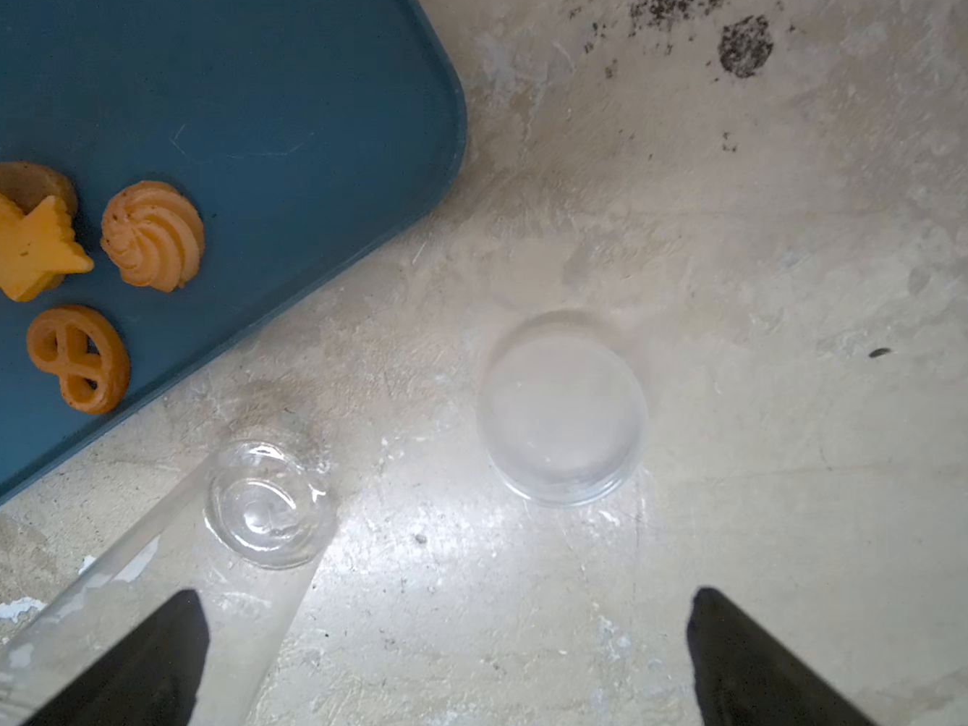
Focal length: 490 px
Hey, quick one: which is bigger in the real world, the lid seen at [564, 410] or the cookies seen at [153, 237]? Return JSON. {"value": "lid"}
The cookies seen at [153, 237] won't move. To reach it, does the blue tray seen at [204, 60] go up or down in the image? Return JSON. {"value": "down"}
Quick one: in the image, is the lid seen at [564, 410] right of the cookies seen at [153, 237] or left of it? Return JSON. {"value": "right"}
The blue tray seen at [204, 60] is the target. Which way does the lid seen at [564, 410] have to move in the image to reach it, right or left? Return JSON. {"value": "left"}
Moving the lid seen at [564, 410] toward the cookies seen at [153, 237]: up or down, as seen in the picture? Return JSON. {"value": "up"}
